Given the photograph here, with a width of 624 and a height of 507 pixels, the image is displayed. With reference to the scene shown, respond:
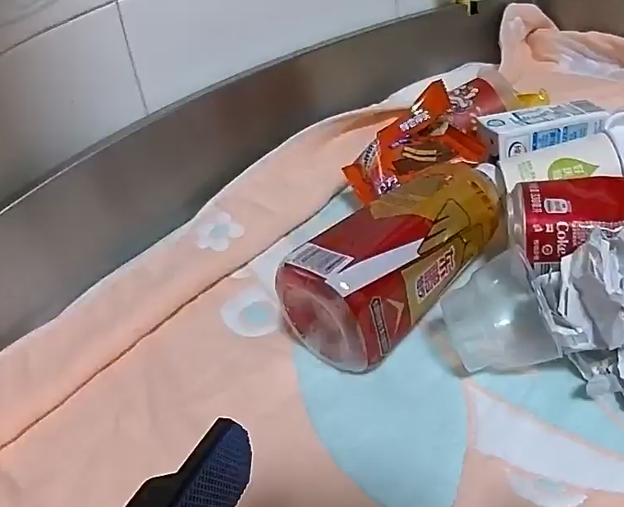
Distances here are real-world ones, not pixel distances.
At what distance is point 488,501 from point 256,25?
1.456 feet

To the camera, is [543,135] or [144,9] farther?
[144,9]

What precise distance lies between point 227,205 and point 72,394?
19.9cm

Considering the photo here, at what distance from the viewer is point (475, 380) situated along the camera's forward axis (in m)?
0.253

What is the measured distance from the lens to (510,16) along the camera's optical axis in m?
0.631

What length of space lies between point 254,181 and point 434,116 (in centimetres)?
16.8

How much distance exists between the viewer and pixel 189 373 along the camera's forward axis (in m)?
0.314

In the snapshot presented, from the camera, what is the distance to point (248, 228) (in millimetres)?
408

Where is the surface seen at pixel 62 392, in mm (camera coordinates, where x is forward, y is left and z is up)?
(322, 184, -92)

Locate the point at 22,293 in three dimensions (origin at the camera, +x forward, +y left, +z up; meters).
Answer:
(0.366, 0.242, -0.028)

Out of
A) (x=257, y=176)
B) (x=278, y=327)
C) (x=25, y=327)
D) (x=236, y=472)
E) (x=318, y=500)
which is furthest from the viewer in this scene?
(x=257, y=176)

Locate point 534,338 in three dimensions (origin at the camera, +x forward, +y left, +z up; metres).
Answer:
(0.261, -0.124, -0.048)

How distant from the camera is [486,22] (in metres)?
0.636

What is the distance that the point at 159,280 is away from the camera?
37.8 centimetres

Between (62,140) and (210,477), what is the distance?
36.7 centimetres

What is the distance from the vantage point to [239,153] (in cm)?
46.7

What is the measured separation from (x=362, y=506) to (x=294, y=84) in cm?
39.4

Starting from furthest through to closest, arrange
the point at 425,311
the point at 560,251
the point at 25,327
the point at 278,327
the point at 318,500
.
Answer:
the point at 25,327
the point at 278,327
the point at 425,311
the point at 560,251
the point at 318,500

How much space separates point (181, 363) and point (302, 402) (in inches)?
3.81

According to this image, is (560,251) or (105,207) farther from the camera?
(105,207)

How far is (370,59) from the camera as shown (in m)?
0.533

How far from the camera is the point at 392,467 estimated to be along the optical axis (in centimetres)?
22.3
